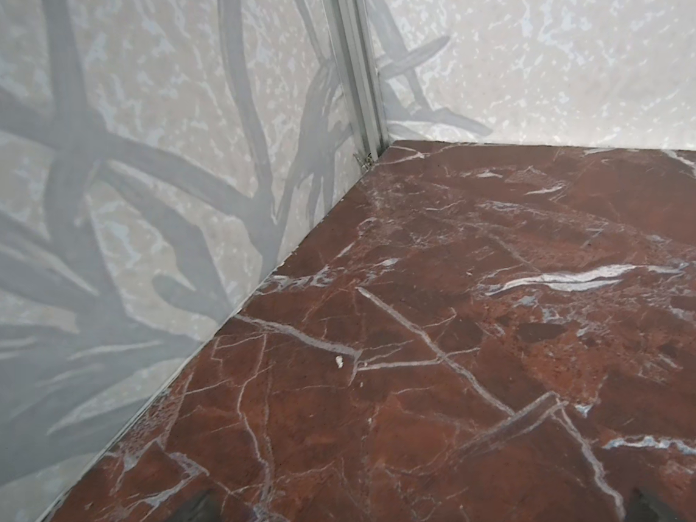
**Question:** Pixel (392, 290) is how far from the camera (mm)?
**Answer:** Approx. 288 millimeters.

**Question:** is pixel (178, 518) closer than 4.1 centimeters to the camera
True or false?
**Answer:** False.

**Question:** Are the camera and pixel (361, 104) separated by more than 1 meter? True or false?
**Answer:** False.

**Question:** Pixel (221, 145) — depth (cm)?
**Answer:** Approx. 37.1 centimeters.

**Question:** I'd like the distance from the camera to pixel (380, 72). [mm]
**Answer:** Approx. 487 millimeters.

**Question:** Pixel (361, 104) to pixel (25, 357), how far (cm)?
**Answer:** Approx. 36.6 centimeters.

